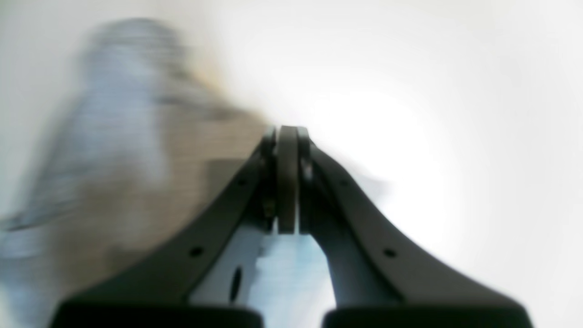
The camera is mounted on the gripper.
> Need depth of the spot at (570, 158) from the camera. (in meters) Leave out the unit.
0.185
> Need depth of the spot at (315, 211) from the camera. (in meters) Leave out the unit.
0.093
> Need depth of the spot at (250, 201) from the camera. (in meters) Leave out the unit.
0.079
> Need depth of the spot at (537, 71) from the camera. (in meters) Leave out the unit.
0.185
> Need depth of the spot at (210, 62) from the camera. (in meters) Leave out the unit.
0.199
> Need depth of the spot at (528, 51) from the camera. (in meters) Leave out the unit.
0.185
